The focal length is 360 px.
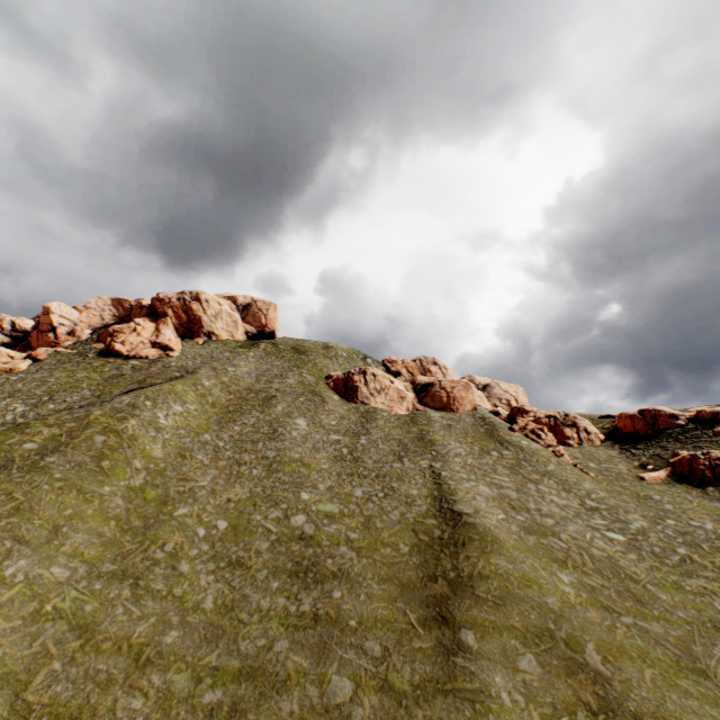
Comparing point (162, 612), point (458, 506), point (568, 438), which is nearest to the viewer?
point (162, 612)

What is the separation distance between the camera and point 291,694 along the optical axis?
616 inches

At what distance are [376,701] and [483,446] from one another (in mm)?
30730

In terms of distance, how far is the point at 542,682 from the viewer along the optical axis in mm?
15969

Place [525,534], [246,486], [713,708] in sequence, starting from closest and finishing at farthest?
[713,708], [525,534], [246,486]

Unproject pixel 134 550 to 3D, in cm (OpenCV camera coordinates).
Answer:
(-1462, 1236, 2333)

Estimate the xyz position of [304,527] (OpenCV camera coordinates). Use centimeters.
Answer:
(-423, 1268, 2733)

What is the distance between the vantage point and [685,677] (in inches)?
651

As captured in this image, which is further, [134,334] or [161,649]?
[134,334]

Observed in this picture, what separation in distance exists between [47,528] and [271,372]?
137 ft

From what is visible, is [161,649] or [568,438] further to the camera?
[568,438]

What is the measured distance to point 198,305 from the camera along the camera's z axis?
73.8 meters

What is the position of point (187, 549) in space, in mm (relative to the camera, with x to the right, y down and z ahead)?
(-11655, 12794, 24297)

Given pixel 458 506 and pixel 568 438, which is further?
pixel 568 438

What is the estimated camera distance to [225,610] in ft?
66.0

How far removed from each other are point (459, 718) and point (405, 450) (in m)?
26.3

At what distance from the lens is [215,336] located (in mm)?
74250

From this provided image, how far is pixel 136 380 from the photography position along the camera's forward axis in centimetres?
5400

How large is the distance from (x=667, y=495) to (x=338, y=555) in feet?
111

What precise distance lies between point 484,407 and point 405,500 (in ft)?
123

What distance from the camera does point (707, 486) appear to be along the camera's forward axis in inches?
1430

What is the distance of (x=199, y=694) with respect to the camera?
51.6 feet

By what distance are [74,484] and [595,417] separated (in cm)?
7327
